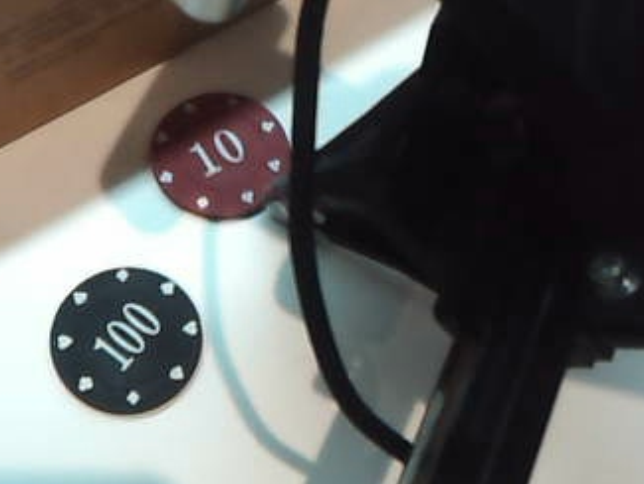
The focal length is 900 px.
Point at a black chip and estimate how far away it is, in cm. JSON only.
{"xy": [125, 340], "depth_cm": 22.6}
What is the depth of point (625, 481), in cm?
21.7
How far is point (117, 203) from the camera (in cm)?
24.2
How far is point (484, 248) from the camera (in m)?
0.153
